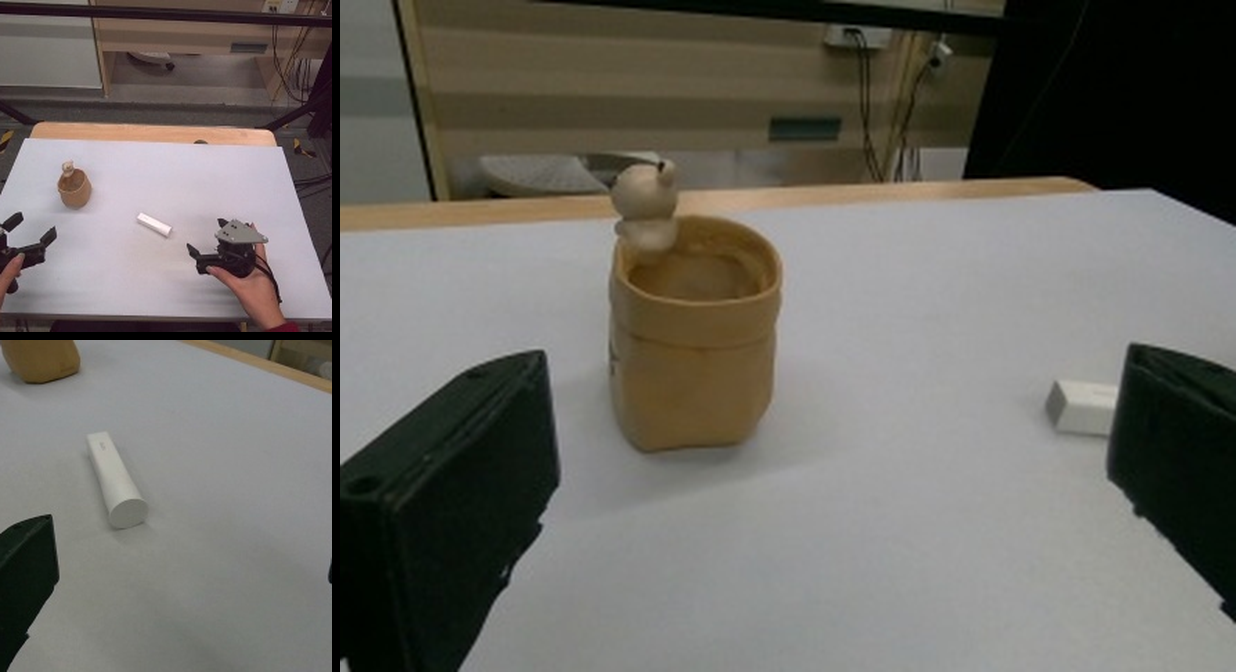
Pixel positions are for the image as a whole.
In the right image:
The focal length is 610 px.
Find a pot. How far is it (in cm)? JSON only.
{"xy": [693, 345], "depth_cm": 22.3}
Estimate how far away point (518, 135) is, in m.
1.350
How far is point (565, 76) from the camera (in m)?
1.317
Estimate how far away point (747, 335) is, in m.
0.228
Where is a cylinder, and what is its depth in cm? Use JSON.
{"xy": [1083, 404], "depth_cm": 28.8}
